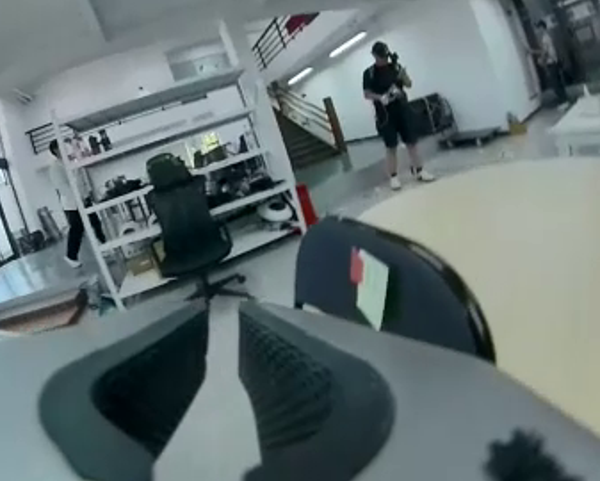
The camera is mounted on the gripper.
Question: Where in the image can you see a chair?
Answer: (415, 291)

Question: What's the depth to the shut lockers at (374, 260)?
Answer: I'd need a view that shows the shut lockers, and this one doesn't.

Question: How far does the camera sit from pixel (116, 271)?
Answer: 2.53 metres

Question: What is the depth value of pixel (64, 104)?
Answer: 4.36 metres

